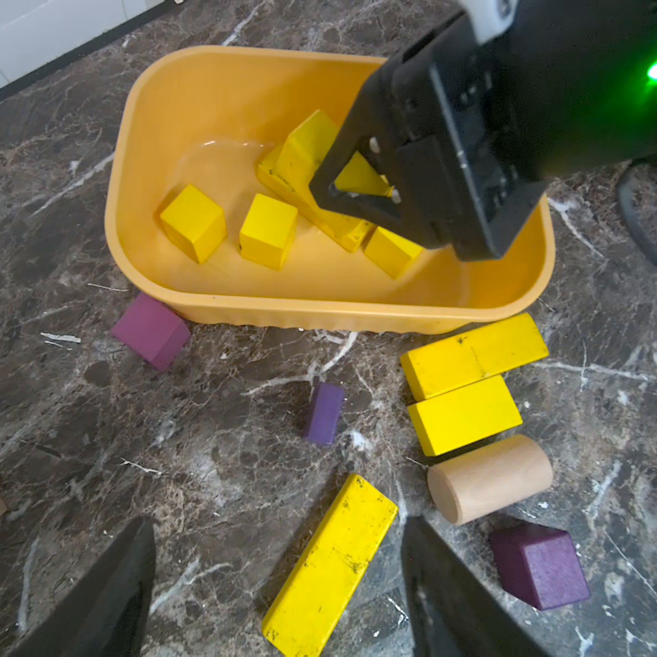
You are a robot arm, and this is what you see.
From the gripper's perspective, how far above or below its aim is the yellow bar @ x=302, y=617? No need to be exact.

I'd say 0.12 m down.

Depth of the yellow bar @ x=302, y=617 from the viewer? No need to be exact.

The camera is 0.19 m from the yellow bar @ x=302, y=617.

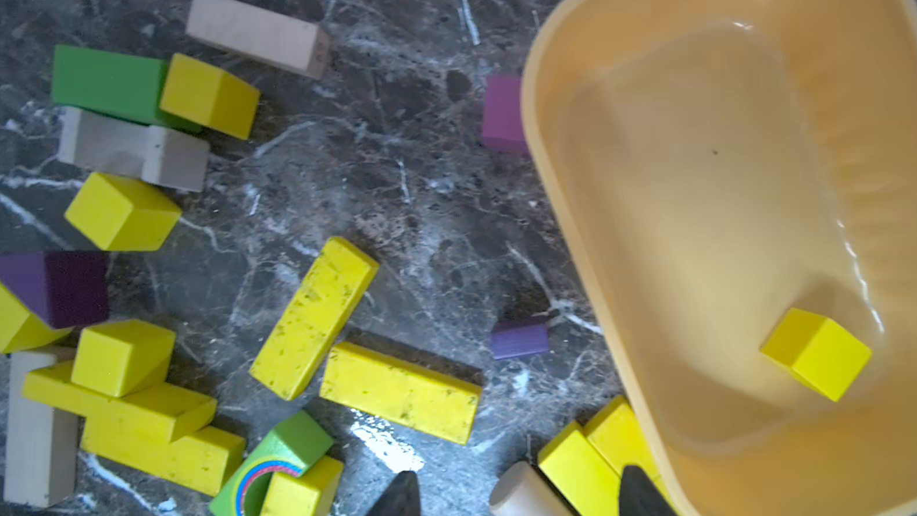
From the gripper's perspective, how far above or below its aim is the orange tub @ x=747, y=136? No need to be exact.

I'd say 0.05 m up.

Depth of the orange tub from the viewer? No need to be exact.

The camera is 0.22 m from the orange tub.

